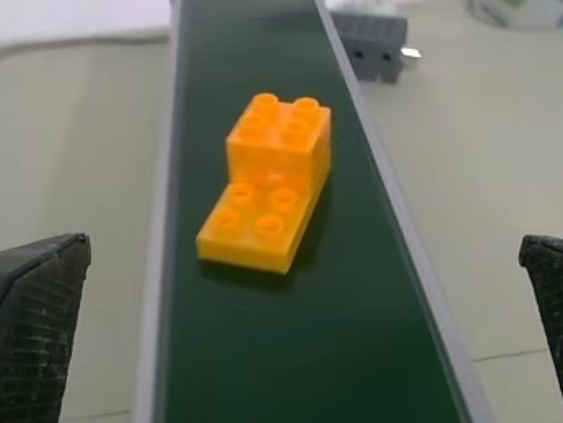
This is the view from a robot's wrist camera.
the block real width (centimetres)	3.1
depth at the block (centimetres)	20.5
